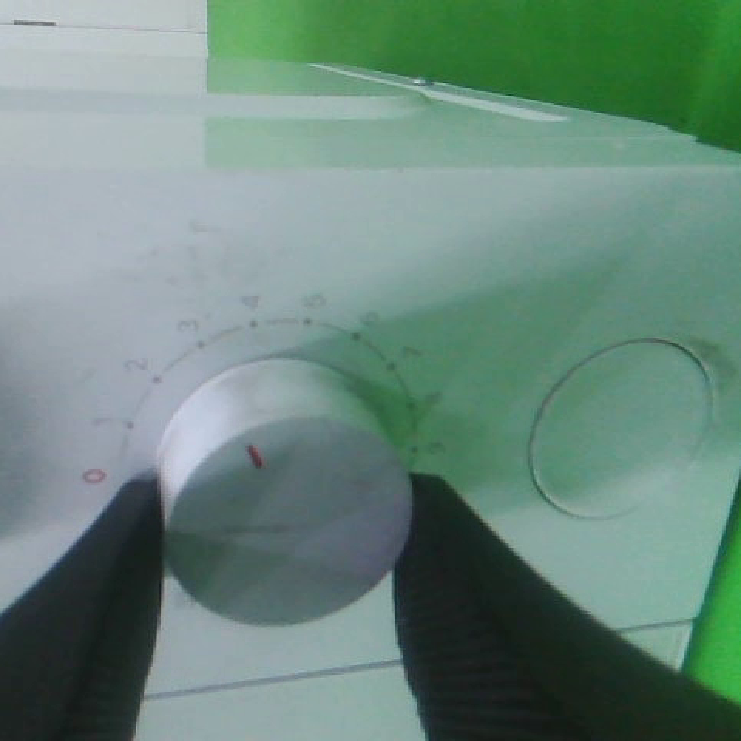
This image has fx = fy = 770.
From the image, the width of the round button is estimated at 0.035 meters.
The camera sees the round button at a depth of 0.136 meters.
